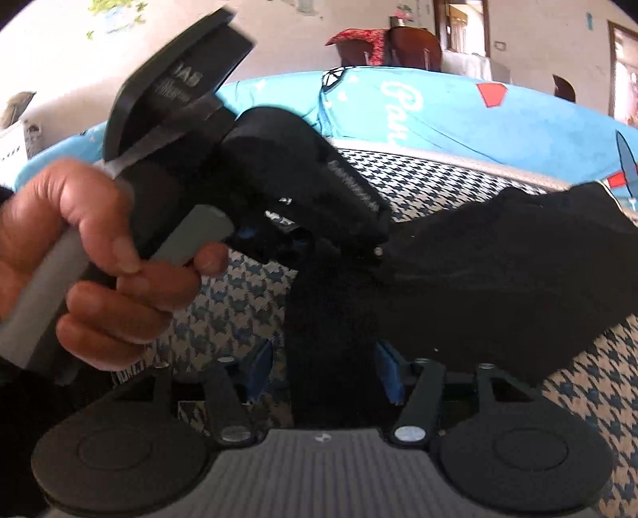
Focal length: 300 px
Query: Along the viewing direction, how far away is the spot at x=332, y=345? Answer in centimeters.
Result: 18.4 cm
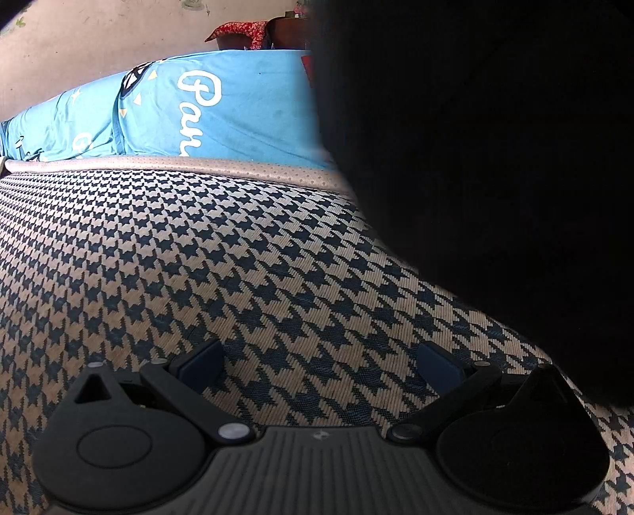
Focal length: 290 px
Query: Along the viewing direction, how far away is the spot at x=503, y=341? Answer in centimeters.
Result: 15.8 cm
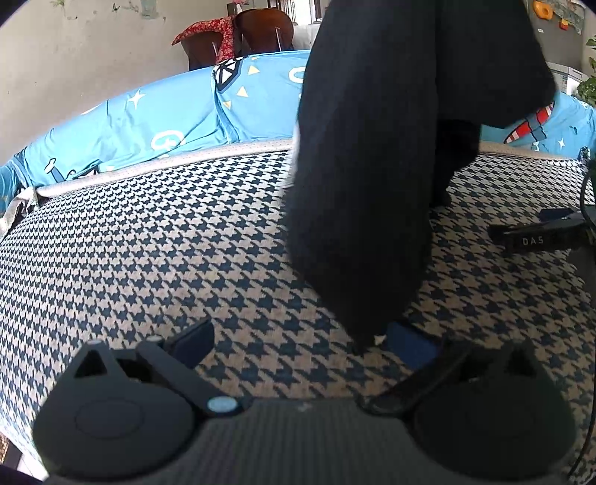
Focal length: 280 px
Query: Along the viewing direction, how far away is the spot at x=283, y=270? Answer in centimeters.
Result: 26.4 cm
